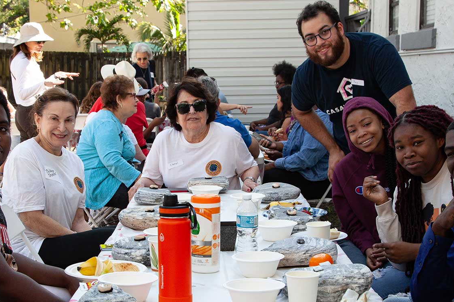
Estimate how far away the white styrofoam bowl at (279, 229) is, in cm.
281.8
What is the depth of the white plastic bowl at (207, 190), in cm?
356.4
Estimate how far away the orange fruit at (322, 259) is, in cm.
231.6
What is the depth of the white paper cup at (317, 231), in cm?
278.3
